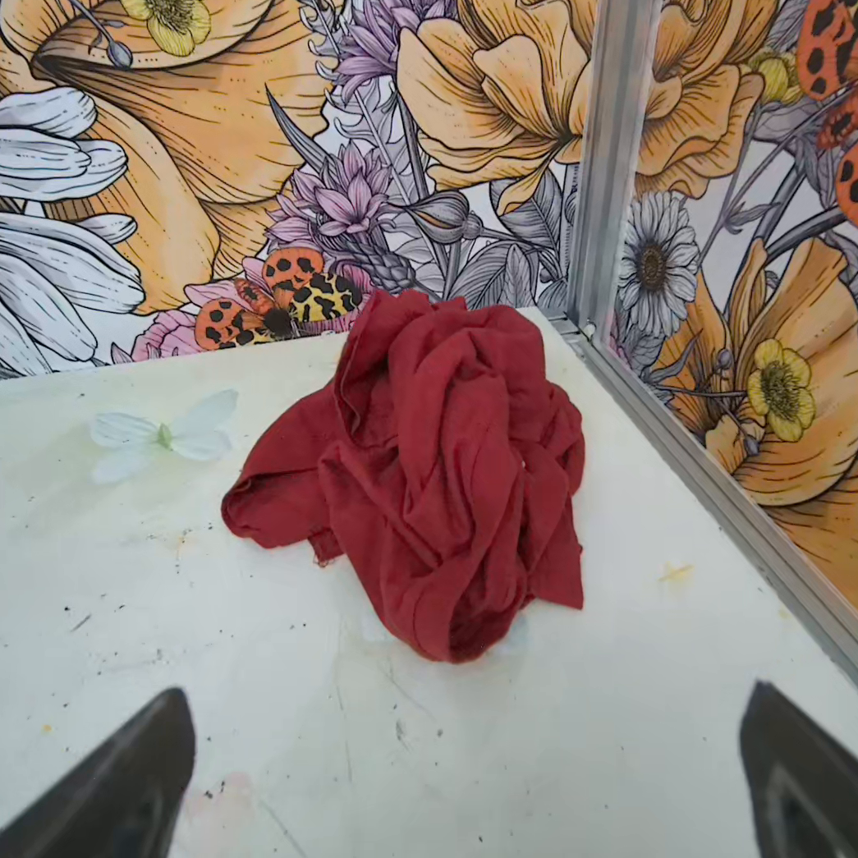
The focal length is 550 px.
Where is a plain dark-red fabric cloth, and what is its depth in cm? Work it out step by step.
Position in the image: (424, 467)
Edge pixels: (370, 599), (541, 337)
Size in pixels = sqrt((541 - 370)^2 + (599 - 337)^2) = 313 px
Actual size: about 16.3 cm
Distance from the camera = focal length * actual size / size in pixels = 550 * 16.3 / 313 = 28.6 cm
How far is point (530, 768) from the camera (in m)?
0.23
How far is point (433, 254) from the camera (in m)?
0.53
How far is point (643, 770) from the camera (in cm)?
22.7
